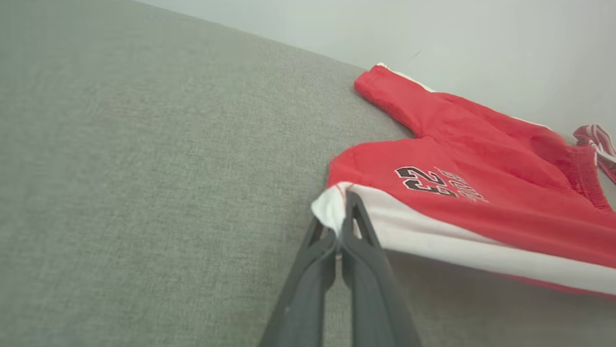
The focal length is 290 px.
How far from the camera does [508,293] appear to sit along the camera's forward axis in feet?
0.62

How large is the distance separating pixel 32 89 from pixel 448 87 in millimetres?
650

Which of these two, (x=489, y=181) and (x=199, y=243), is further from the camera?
(x=489, y=181)

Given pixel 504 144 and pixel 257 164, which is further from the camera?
pixel 504 144

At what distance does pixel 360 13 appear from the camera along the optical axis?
21.03 inches

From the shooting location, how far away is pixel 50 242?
14.5 centimetres

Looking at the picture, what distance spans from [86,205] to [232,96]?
5.56 inches

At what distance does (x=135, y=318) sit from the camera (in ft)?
0.43

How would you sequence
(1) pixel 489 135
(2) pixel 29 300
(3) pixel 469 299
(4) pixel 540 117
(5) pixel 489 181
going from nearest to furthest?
1. (2) pixel 29 300
2. (3) pixel 469 299
3. (5) pixel 489 181
4. (1) pixel 489 135
5. (4) pixel 540 117

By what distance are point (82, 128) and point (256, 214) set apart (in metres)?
0.13

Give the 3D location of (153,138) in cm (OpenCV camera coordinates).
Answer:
(-10.3, -2.3, 20.7)

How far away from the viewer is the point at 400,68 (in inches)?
23.45

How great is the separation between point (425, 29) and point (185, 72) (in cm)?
46.6

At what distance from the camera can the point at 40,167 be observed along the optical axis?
171 millimetres

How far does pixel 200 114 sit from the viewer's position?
0.24 metres

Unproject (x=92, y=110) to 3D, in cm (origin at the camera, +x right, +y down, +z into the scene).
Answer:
(-14.7, -4.3, 21.3)

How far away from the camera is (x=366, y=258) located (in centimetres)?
7.6

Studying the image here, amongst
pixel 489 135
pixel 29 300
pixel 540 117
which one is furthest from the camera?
pixel 540 117

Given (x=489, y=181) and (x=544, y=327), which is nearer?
(x=544, y=327)

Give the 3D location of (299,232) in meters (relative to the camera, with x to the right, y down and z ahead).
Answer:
(-0.005, 0.037, 0.183)

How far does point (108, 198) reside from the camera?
0.17m

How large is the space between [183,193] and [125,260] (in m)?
0.05

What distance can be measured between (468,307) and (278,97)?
0.23 meters
